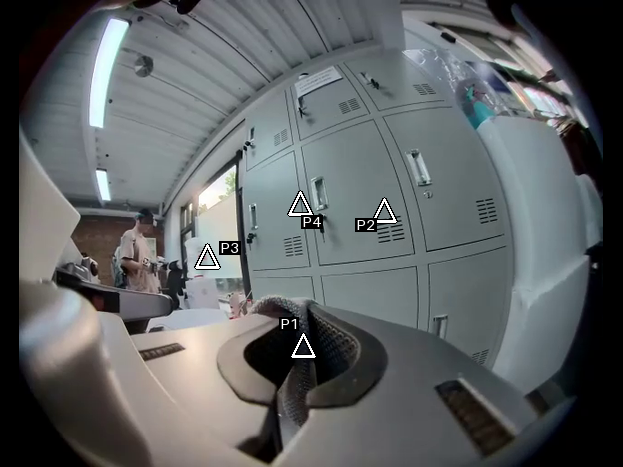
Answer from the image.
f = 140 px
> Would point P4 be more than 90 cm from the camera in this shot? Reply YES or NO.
NO
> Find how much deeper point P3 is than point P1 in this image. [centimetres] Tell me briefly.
Something like 131.0 cm.
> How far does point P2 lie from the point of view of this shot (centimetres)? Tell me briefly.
That's 33.1 cm.
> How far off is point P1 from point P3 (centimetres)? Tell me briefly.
Roughly 177.7 cm.
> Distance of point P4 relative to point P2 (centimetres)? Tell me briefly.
About 25.2 cm, straight-line.
